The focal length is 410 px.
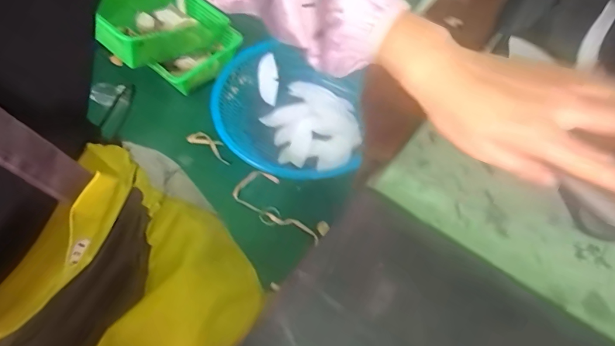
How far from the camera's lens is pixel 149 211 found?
445mm

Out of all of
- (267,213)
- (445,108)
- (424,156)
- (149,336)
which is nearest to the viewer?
(445,108)

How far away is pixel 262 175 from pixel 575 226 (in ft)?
3.153

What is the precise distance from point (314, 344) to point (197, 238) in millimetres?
182

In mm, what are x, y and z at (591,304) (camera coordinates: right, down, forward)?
(234, 108, 334)

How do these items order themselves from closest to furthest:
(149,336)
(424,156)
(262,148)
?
(149,336)
(424,156)
(262,148)

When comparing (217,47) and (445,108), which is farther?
(217,47)

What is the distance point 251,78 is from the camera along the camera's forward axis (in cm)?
137.9

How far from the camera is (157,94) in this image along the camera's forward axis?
134.2 cm

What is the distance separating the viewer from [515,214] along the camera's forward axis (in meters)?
0.371

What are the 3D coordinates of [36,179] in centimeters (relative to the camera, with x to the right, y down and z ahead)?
(-14.8, 0.4, 22.2)

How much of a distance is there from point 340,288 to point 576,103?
0.671ft

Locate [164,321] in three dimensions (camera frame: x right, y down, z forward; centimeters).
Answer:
(-13.1, 13.6, 37.3)

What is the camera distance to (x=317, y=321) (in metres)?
0.296

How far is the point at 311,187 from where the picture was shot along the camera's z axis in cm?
121.9

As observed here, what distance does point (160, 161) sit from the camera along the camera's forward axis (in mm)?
506

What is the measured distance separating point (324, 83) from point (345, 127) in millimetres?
220

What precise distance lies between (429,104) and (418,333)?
0.547 feet

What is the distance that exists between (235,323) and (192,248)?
3.32 inches

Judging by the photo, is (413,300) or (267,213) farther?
(267,213)

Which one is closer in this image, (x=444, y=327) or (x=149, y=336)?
(x=444, y=327)

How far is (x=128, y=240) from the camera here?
42.4 cm

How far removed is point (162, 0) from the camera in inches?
53.36
